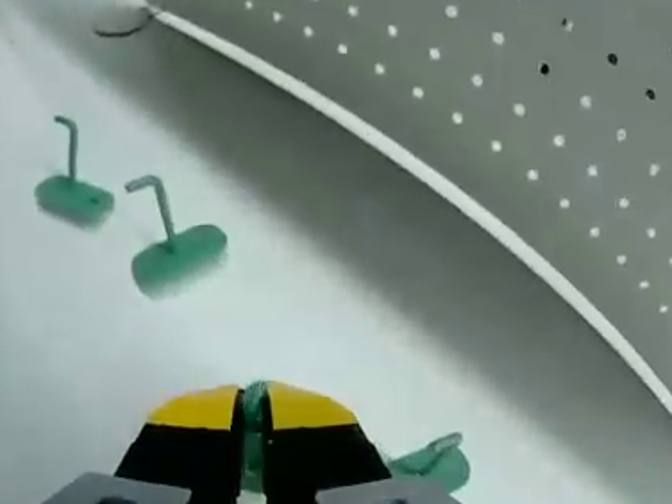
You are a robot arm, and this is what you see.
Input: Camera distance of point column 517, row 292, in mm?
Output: That's 206 millimetres.
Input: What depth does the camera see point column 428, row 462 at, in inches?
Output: 5.6 inches.
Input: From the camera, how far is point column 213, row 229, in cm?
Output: Around 16.9 centimetres.
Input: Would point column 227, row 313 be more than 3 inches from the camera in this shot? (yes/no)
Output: yes
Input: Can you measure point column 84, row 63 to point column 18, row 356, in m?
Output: Looks like 0.224 metres.
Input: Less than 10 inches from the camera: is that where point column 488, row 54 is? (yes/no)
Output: yes
